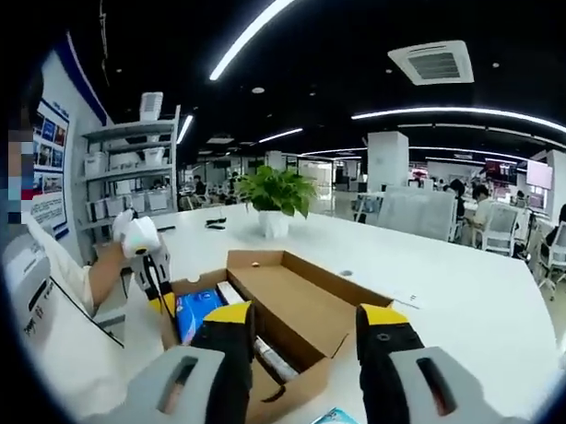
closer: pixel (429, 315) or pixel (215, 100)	pixel (429, 315)
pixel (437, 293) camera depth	352 millimeters
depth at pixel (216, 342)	66 millimeters
